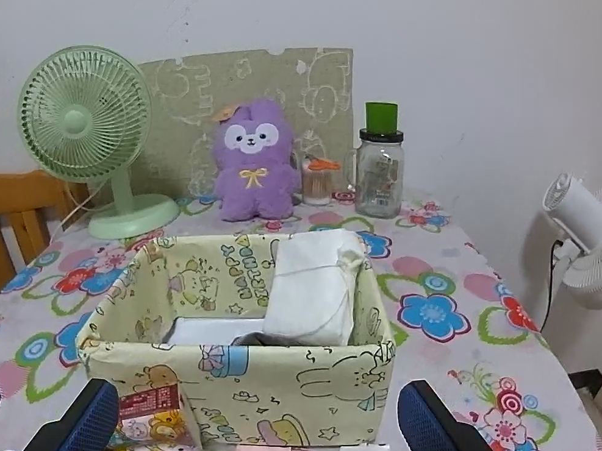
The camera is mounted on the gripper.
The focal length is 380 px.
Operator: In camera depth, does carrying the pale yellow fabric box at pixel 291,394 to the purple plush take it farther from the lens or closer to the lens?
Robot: farther
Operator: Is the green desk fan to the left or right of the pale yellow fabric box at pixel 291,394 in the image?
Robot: left
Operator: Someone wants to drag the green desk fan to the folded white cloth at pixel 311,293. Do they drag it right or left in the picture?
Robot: right
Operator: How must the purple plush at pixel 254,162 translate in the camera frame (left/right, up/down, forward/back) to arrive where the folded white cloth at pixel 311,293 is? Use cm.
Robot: 5 right, 20 down, 32 back
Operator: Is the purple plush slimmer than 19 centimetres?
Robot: yes
